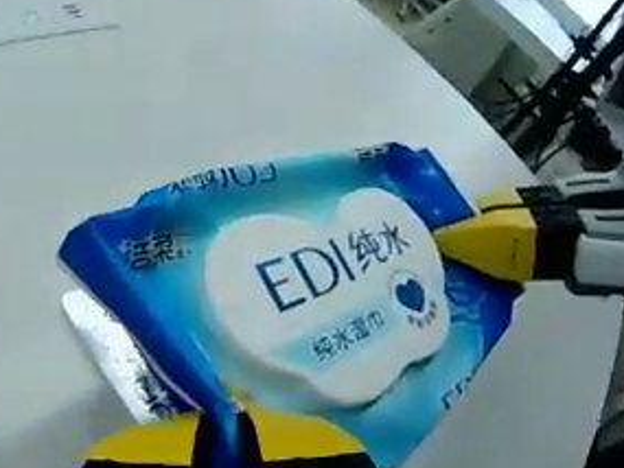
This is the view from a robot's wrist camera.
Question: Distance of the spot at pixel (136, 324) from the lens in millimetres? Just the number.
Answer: 111

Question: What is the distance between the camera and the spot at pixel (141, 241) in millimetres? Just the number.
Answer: 118

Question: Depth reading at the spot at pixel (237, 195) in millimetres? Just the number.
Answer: 144

